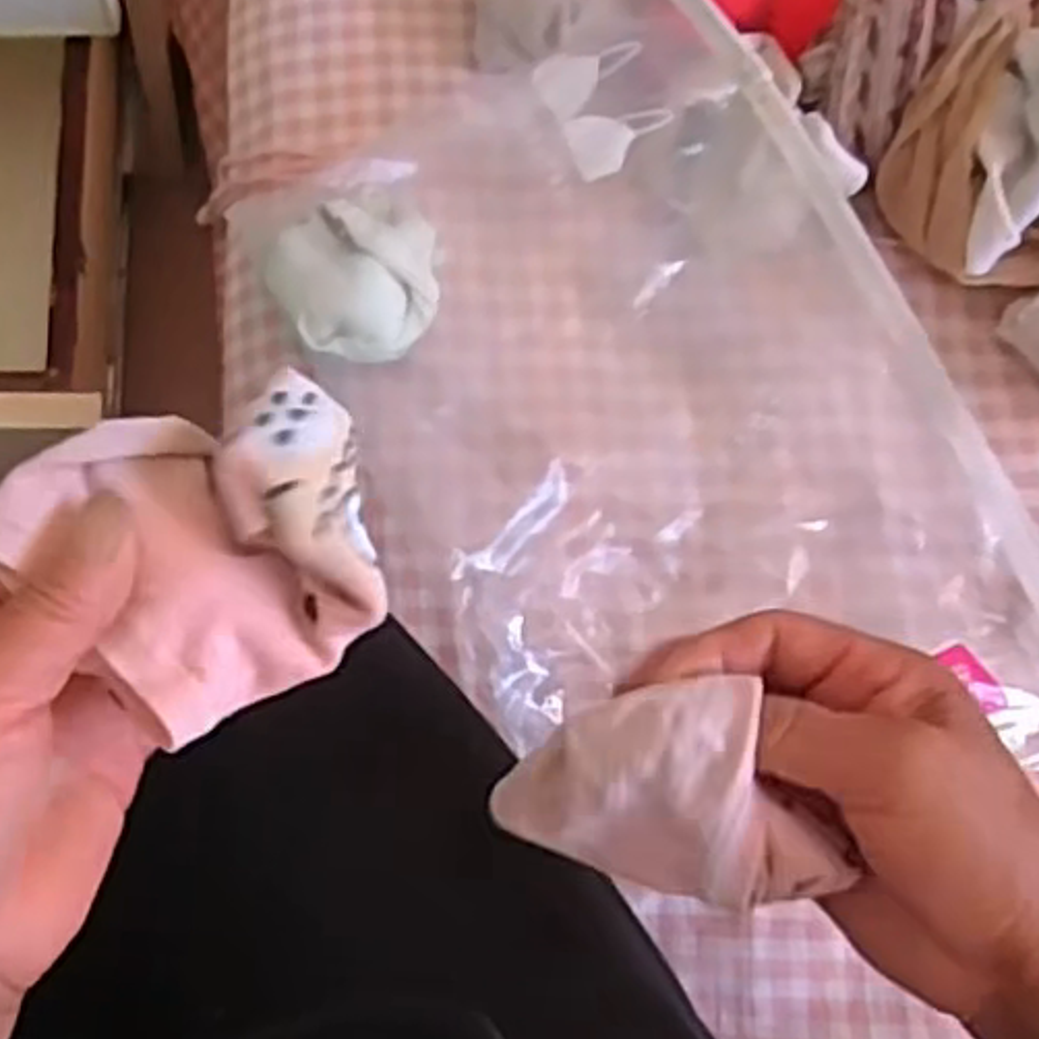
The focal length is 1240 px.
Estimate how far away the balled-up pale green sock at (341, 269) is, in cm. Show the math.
Edges: (264, 280), (439, 280)
True size ≈ 7.6 cm
Apparent size = 439 − 264 = 175 px
Depth = focal length × true size ÷ apparent size = 1240 × 7.6 ÷ 175 = 53.9 cm
